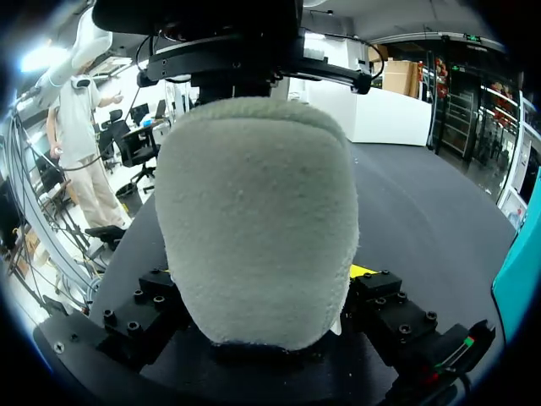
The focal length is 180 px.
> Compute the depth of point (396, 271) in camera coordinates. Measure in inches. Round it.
5 inches
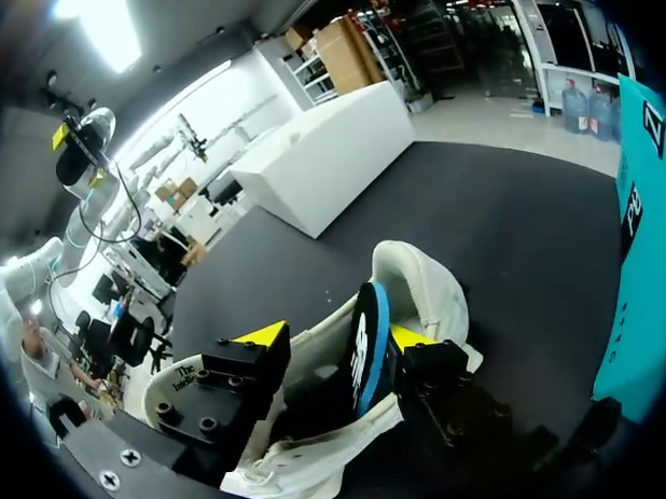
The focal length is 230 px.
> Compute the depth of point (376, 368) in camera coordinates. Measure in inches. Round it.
3 inches
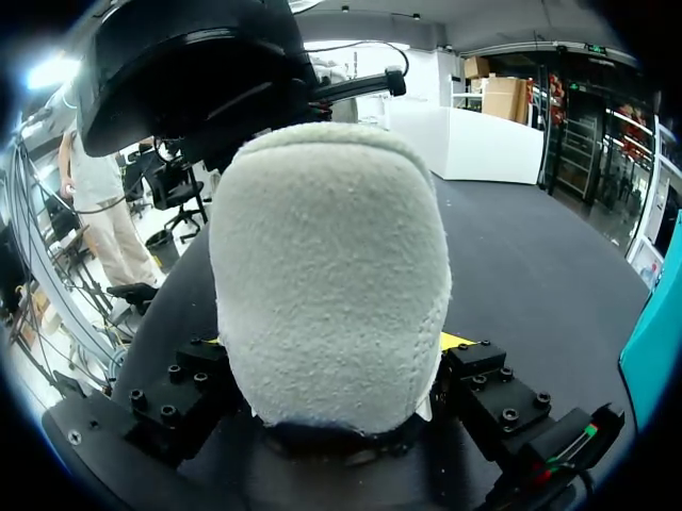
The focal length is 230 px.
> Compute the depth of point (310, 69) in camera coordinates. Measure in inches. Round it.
3 inches
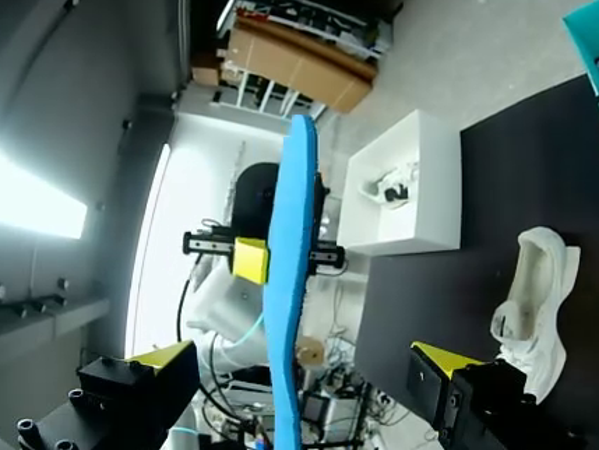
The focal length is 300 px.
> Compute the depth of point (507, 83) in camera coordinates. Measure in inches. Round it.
50 inches
